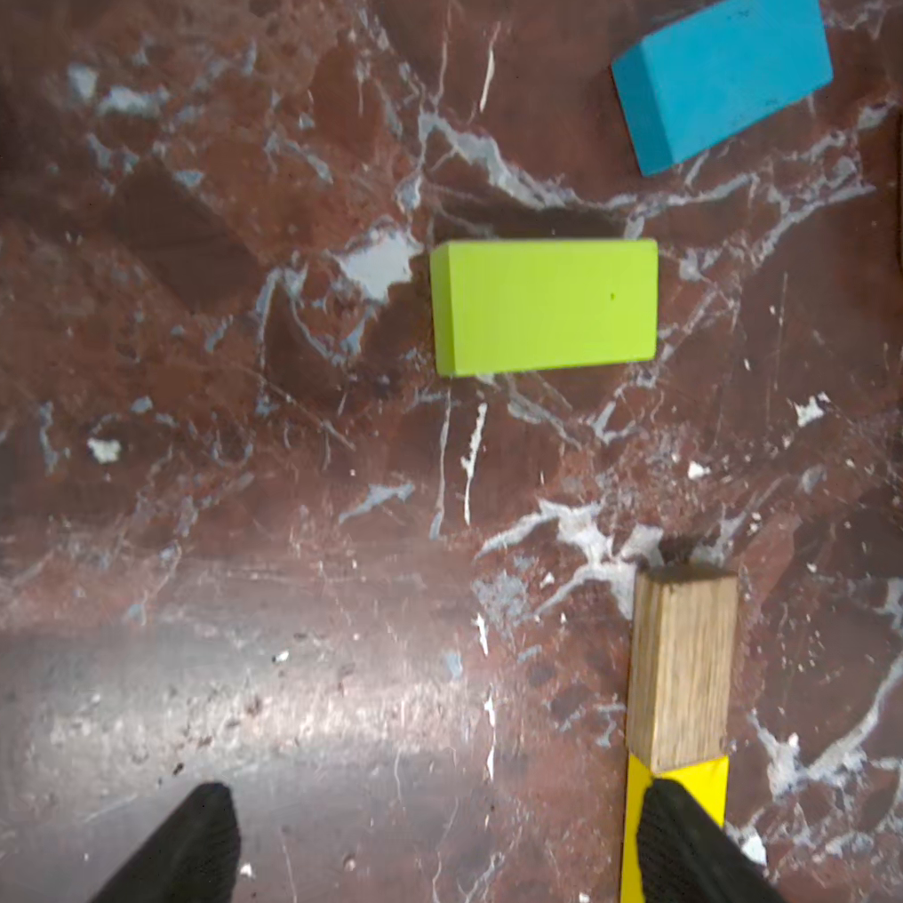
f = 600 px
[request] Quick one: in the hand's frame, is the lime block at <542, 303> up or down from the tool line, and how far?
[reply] The up/down move of the end effector in its own frame that lines it up with the lime block at <542, 303> is 2.2 inches up.
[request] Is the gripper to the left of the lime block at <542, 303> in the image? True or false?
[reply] true
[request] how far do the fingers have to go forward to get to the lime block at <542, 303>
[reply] Ignoring sideways offset, the lime block at <542, 303> is ahead of the fingertips along the gripper's axis by 3.7 inches.
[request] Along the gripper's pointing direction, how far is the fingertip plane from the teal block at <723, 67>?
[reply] Only counting the approach direction, the teal block at <723, 67> is forward of the fingertip plane by 5.1 inches.
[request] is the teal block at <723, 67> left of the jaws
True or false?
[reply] false
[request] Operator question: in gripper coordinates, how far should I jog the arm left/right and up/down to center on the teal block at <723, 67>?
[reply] The sideways and vertical offset from the gripper's axis to the teal block at <723, 67> is 3.1 inches right and 4.2 inches up.
